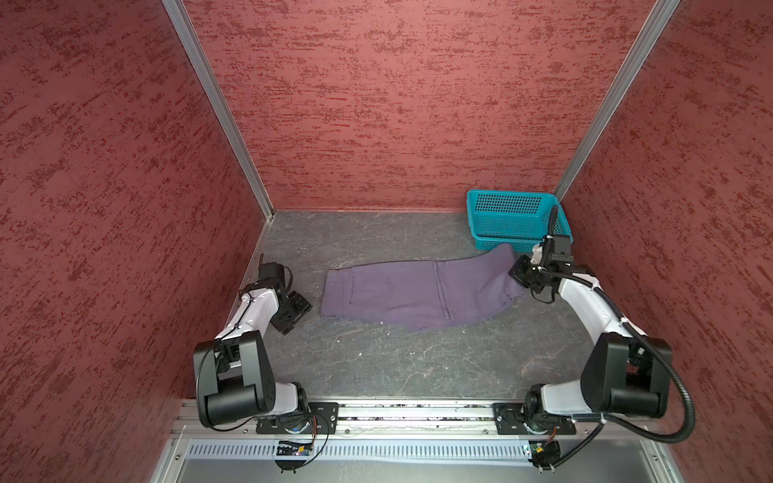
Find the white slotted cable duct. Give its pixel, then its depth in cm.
(195, 451), 71.1 cm
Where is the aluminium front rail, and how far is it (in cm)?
(401, 424), 75.1 cm
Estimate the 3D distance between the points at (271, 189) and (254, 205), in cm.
9.1
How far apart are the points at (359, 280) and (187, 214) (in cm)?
53.5
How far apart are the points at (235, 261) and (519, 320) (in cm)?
98.5
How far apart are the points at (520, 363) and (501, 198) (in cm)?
63.1
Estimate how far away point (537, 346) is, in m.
0.89
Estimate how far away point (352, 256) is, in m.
1.09
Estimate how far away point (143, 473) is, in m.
0.66
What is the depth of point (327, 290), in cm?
97.6
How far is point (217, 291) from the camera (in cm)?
91.7
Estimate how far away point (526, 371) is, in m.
0.84
